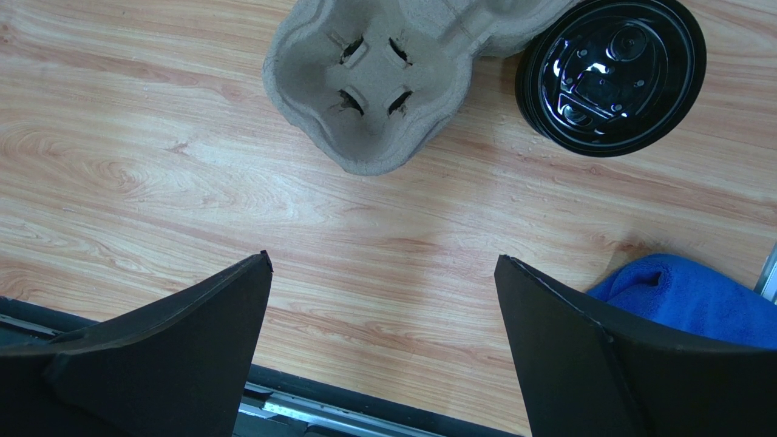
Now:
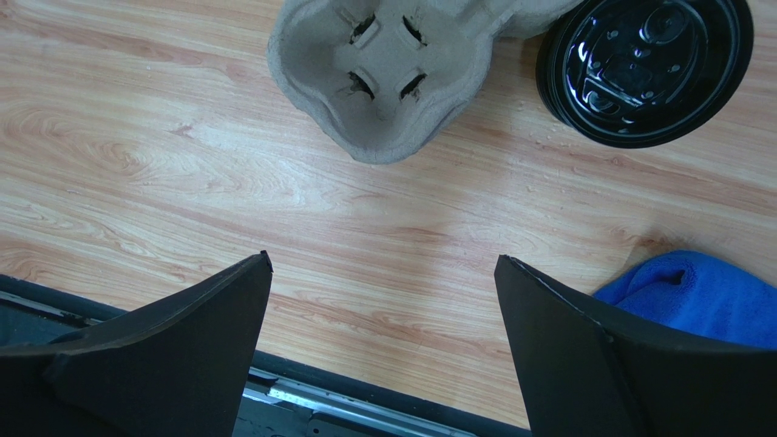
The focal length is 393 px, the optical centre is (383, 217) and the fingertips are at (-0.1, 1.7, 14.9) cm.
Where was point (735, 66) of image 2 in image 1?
[692, 80]
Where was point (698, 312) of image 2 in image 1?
[675, 311]
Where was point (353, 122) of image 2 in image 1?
[344, 137]
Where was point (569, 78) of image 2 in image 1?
[544, 93]
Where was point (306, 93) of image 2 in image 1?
[299, 109]
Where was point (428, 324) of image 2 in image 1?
[420, 332]
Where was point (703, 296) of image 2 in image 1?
[679, 296]
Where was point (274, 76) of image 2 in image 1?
[269, 94]
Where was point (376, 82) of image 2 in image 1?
[365, 99]
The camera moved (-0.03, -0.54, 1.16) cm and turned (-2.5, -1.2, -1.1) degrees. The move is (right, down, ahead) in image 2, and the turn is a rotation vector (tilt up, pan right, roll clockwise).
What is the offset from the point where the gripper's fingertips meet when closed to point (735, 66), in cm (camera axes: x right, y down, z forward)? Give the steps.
In image 1: (692, 80)
Lens distortion: small, but the shift is too small to rely on once the turn is undone
Estimated depth ≈ 19.6 cm
Right of the camera ≈ 17.8 cm
Down from the camera ≈ -7.6 cm
Offset = (right, down, depth) - fingertips = (17.8, -7.6, 19.6) - (-0.1, 1.7, 14.9) = (17.9, -9.3, 4.7) cm
Between the fingers? no
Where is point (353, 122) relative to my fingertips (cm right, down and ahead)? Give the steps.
In image 1: (344, 137)
Lens distortion: small
Corrected for the turn = (344, 137) rotated by (2.5, 1.2, 1.1) degrees = (354, 118)
Disparity in y = 118 - 122 = -4 px, too small to triangulate
Estimated depth ≈ 22.3 cm
Right of the camera = (x - centre x) * depth / focal length = (353 - 383) * 22.3 / 393 = -1.7 cm
Down from the camera = (y - centre y) * depth / focal length = (122 - 217) * 22.3 / 393 = -5.4 cm
Offset = (right, down, depth) - fingertips = (-1.7, -5.4, 22.3) - (-0.1, 1.7, 14.9) = (-1.6, -7.1, 7.4) cm
Between the fingers? no
